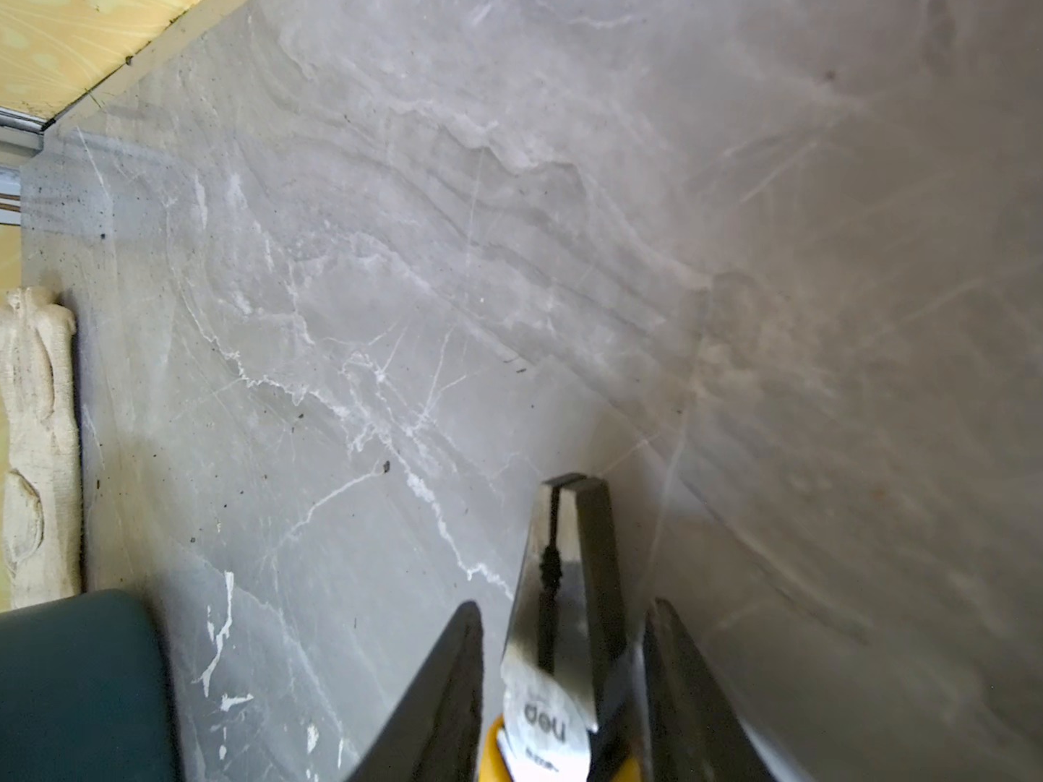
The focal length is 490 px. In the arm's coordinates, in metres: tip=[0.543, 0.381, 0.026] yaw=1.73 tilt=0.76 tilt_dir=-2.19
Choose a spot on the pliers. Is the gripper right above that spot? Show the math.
Pliers: pixel (614, 711)
Spot straight below the gripper: (555, 629)
Gap right in the picture ≈ 0.011 m
Gap up in the picture ≈ -0.012 m
Picture right, in the arm's axes = (cos(yaw), sin(yaw)) = (cos(1.73), sin(1.73)) = (-0.159, 0.987)
Picture up, in the arm's axes = (-sin(yaw), cos(yaw)) = (-0.987, -0.159)
Move = gap right × picture right + gap up × picture up = 0.011 × (-0.159, 0.987) + (-0.012) × (-0.987, -0.159) = (0.010, 0.013) m
New position = tip + move = (0.543, 0.381) + (0.010, 0.013) = (0.553, 0.394) m
Length of the move = √(0.010² + 0.013²) = 0.016 m
Lined up (within 0.02 m)? 0.016 < 0.02, so yes
